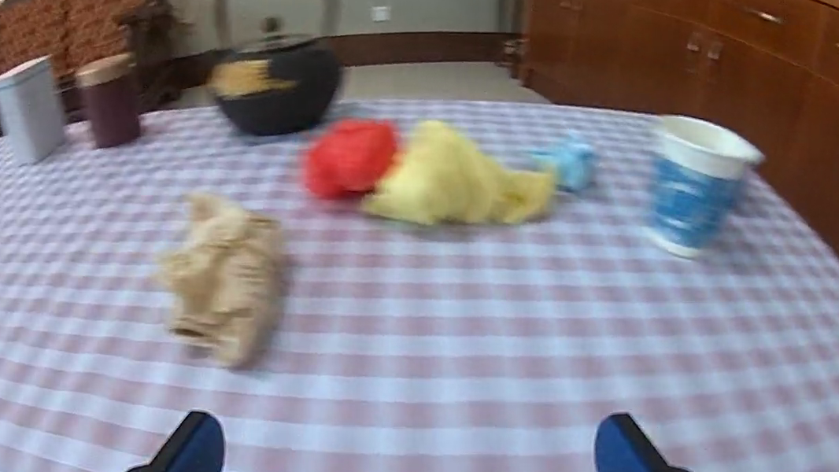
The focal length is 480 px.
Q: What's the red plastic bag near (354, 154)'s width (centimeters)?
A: I'd say 5.1 cm.
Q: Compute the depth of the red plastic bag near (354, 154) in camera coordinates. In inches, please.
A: 12.0 in, roughly.
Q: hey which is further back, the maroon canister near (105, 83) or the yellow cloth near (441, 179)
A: The maroon canister, I'd say.
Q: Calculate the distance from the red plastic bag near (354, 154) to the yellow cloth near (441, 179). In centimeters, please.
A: My estimate is 5.9 cm.
